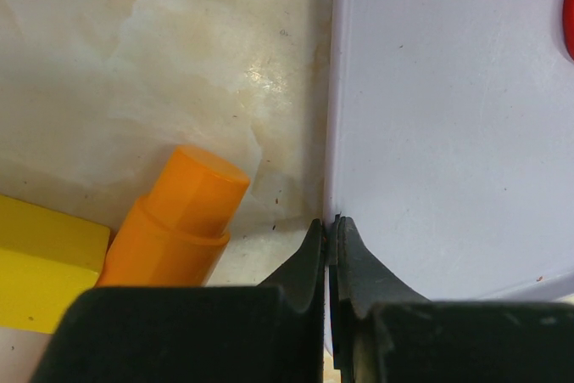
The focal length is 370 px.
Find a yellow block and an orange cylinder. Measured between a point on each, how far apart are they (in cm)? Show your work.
Yellow block: pixel (37, 249), depth ≈ 9.8 cm
Orange cylinder: pixel (172, 236), depth ≈ 10.5 cm
Gap across the image ≈ 3.4 cm
Depth gap = 10.5 − 9.8 = 0.7 cm
Distance = √(gap across the image² + depth gap²) = √(3.4² + 0.7²) = 3.5 cm
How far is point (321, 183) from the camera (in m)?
0.149
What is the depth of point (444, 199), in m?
0.176
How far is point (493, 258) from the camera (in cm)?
21.0
